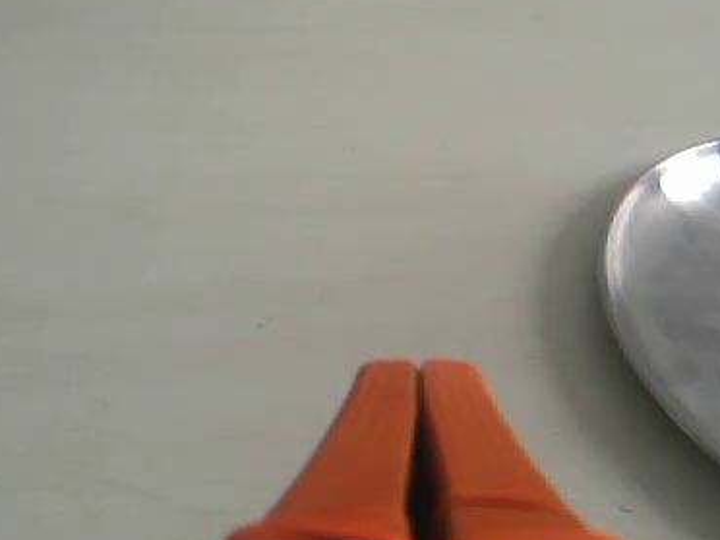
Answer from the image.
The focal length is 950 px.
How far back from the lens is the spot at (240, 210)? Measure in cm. 43.7 cm
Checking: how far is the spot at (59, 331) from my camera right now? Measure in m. 0.377 m
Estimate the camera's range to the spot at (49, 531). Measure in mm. 312 mm
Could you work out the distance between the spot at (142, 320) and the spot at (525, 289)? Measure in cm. 15.5 cm
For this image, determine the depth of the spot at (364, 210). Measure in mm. 438 mm
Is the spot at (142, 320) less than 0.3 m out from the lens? No
